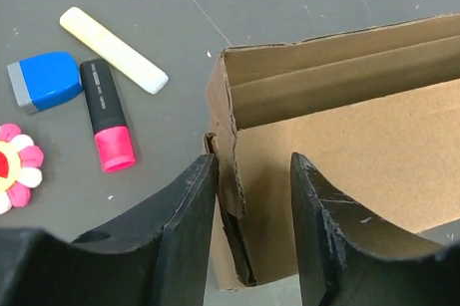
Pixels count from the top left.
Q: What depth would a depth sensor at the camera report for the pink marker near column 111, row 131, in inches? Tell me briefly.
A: Roughly 12.6 in.
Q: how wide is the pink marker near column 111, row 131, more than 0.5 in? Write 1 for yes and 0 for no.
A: 1
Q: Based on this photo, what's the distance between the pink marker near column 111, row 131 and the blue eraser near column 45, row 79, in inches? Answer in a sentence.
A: The distance is about 2.9 in.
